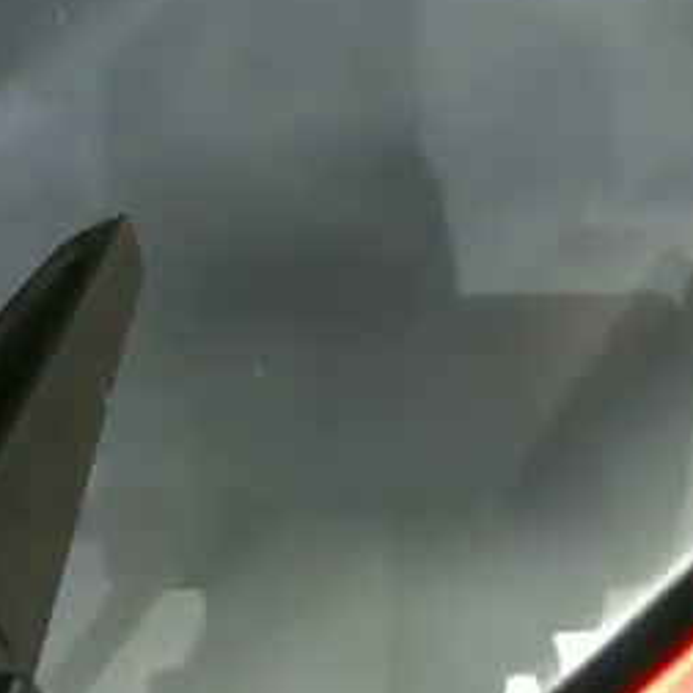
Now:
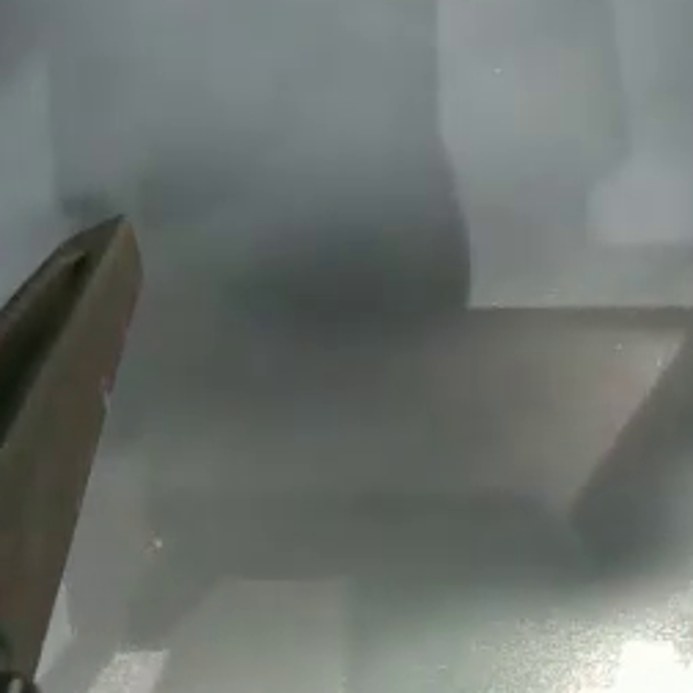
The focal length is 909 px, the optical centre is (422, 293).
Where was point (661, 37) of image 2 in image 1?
out of view
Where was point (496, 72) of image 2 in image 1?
out of view
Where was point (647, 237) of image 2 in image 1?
[690, 125]
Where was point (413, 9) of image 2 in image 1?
out of view
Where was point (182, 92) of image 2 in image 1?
out of view
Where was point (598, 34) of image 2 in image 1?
out of view
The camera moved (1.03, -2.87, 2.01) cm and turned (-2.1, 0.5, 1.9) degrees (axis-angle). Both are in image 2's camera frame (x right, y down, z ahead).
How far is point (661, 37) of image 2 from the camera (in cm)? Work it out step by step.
In image 1: out of view, so can't triangulate
Depth by eye ~ 14.0 cm
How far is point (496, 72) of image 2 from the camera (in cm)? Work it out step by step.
In image 1: out of view, so can't triangulate
Depth by eye ~ 13.9 cm
